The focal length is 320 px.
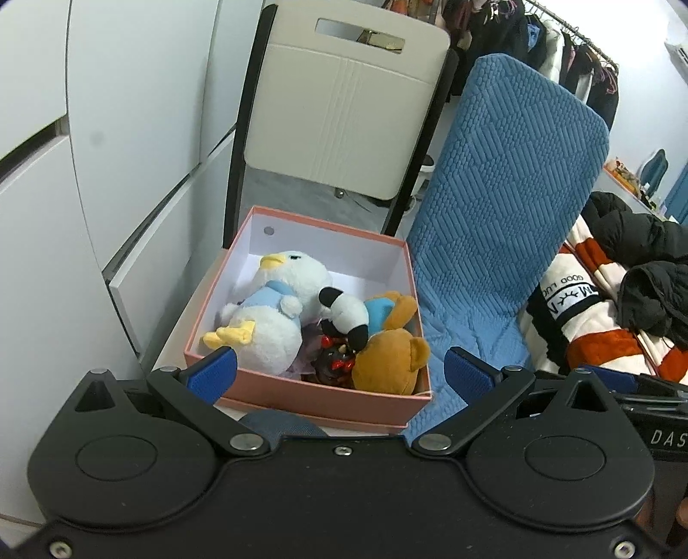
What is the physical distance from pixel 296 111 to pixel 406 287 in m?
0.391

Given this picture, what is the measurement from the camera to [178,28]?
0.336 metres

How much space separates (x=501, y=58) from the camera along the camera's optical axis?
0.429m

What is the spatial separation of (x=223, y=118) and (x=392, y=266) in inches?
21.28

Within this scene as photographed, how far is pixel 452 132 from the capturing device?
0.539 m

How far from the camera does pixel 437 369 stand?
0.587 meters

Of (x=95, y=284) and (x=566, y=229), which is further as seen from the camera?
(x=566, y=229)

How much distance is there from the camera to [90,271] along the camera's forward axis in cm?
35.6

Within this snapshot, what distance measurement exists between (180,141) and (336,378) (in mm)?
508

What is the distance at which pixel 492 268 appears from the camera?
0.686 m

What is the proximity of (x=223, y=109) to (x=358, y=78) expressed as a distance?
1.178 ft

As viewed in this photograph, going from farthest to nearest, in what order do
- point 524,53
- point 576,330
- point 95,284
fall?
point 524,53, point 576,330, point 95,284

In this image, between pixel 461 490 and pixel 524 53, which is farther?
pixel 524 53

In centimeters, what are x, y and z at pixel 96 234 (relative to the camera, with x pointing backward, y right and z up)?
(-35.2, -33.9, 5.5)

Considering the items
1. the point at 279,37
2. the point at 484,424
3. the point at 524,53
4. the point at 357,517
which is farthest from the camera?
the point at 524,53

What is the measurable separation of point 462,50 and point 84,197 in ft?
5.308

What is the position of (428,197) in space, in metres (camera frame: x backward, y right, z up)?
(-0.610, 0.172, 0.153)

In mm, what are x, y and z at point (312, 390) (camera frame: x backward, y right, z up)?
(-380, -35, -142)

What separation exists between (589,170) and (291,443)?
0.751 meters

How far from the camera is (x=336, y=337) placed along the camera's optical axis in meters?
0.466

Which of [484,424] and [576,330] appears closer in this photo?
[484,424]

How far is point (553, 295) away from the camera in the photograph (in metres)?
0.674

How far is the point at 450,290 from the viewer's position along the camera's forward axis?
2.336ft
